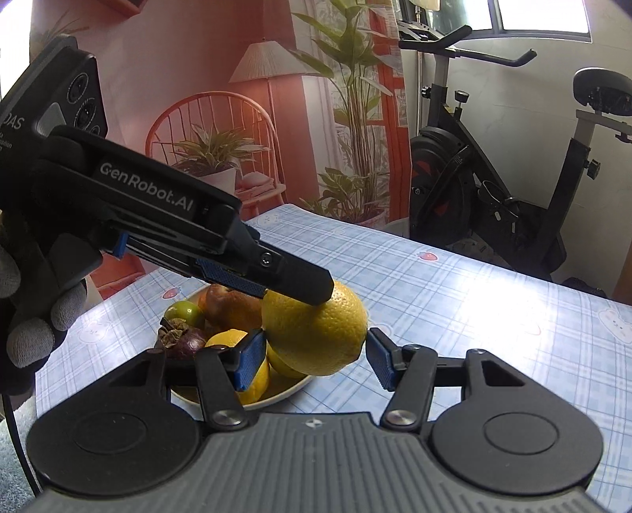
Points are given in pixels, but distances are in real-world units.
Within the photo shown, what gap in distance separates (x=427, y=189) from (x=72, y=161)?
1.21m

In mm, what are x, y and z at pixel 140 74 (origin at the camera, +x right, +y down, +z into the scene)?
(-486, -528, 603)

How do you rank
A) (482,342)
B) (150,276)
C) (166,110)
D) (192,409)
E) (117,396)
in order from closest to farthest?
1. (117,396)
2. (192,409)
3. (482,342)
4. (150,276)
5. (166,110)

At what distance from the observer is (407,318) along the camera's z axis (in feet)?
0.95

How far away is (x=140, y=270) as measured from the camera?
84.3 centimetres

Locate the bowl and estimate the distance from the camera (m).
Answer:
(277, 397), 0.201 m

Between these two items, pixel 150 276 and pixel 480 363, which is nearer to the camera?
pixel 480 363

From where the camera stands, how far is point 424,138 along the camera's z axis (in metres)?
1.04

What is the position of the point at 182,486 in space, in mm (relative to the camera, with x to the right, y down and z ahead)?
(-22, 38, 35)

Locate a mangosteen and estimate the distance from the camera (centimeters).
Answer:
[182, 339], 22.6 centimeters

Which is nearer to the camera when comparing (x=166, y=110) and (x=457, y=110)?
(x=166, y=110)

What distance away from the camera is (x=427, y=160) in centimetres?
106.3

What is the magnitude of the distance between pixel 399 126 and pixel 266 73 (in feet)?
1.67

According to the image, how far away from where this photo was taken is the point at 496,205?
2.128ft

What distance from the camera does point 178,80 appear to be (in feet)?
2.16

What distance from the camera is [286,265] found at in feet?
0.41

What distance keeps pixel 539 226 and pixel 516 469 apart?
0.94 meters

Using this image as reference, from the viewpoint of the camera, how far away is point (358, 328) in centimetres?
13.3

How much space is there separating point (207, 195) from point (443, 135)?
3.581ft
